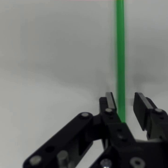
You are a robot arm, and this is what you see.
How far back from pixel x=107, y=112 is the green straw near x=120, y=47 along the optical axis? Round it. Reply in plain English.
Relative to the camera, the green straw near x=120, y=47 is deeper than pixel x=107, y=112 by 2 inches.
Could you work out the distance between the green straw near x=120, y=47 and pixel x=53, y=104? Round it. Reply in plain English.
The green straw near x=120, y=47 and pixel x=53, y=104 are 4 inches apart.
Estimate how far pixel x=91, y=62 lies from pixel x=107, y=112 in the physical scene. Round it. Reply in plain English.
distance from pixel x=107, y=112 to pixel x=91, y=62 is roughly 3 inches
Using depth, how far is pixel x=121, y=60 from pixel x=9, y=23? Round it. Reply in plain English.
The straight-line distance between pixel x=121, y=60 and pixel x=9, y=23 is 5 inches.
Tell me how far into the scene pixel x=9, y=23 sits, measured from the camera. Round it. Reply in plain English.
Pixel x=9, y=23 appears at a camera distance of 7 inches.
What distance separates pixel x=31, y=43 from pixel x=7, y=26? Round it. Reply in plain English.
As the crow flies, pixel x=31, y=43 to pixel x=7, y=26 is 1 inch.
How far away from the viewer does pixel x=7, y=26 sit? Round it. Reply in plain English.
Along the camera's viewing axis, pixel x=7, y=26 is 7 inches out.
